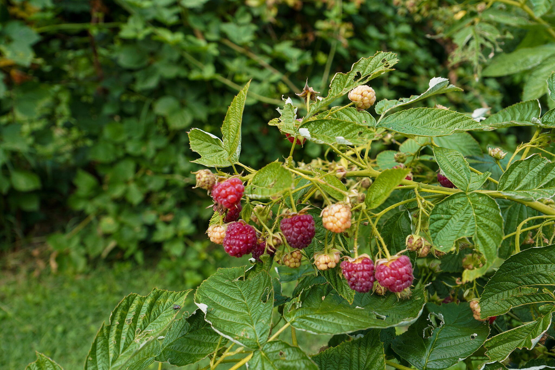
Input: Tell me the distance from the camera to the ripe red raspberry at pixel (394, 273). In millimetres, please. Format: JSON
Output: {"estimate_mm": 234}
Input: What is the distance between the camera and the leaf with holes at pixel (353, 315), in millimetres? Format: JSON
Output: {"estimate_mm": 236}
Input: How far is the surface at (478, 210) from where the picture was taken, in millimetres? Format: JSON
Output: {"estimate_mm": 238}
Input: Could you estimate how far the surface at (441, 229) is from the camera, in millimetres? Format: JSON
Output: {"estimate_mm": 235}
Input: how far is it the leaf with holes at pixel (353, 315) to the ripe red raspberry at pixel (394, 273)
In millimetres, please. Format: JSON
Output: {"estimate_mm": 29}
